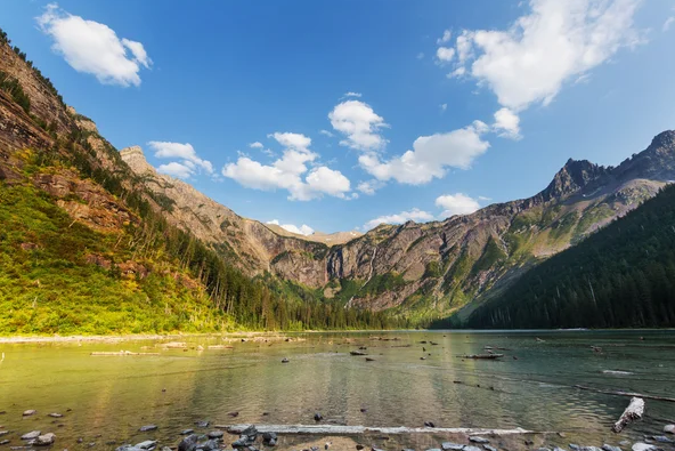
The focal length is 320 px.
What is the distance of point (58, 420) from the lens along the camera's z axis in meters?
15.9

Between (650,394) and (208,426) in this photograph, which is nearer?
(208,426)

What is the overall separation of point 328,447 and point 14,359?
45.0 metres

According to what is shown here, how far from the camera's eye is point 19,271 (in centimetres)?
7587

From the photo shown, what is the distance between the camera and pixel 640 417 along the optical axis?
1618 cm

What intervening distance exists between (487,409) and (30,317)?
3363 inches

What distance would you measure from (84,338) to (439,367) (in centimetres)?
7182

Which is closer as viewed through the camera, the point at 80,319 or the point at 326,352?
the point at 326,352

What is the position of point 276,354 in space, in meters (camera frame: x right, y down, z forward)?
(-10.14, 21.57, 54.02)

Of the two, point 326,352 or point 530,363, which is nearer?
point 530,363

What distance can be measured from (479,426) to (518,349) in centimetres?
5561

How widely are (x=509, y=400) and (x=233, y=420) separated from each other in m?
17.4

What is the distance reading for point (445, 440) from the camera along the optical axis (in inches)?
542

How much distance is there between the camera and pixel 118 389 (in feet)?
77.7

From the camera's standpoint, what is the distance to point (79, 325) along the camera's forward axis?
7249 cm

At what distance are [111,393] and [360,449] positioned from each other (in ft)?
64.1

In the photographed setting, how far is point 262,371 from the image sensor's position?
34451mm

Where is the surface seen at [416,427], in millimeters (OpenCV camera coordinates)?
(3831, 9748, 15596)

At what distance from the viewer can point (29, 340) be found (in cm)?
5977

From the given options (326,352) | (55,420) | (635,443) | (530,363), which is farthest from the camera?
(326,352)

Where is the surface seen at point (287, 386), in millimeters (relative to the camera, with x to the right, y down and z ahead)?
(-4065, 13273, 26650)

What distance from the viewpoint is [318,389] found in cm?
2520

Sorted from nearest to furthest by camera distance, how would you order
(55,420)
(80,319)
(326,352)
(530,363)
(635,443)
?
1. (635,443)
2. (55,420)
3. (530,363)
4. (326,352)
5. (80,319)
